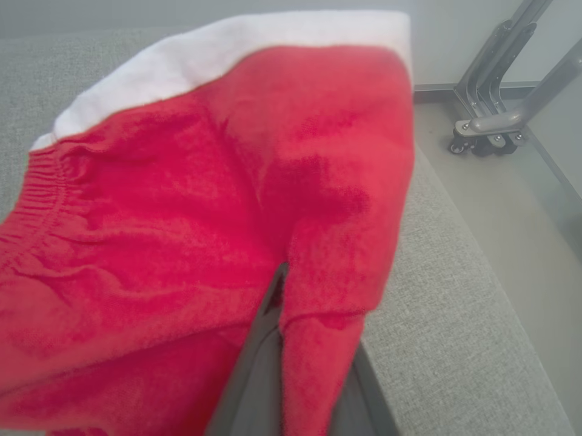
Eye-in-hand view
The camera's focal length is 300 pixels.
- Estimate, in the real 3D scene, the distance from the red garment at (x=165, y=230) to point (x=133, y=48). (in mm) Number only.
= 149
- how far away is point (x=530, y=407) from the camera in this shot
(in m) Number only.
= 0.139
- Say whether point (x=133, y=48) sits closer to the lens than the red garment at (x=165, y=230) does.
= Nope
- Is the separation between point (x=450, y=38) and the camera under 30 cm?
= Nope
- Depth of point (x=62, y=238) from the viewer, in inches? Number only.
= 5.5
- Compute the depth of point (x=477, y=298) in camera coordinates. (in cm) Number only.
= 16.3
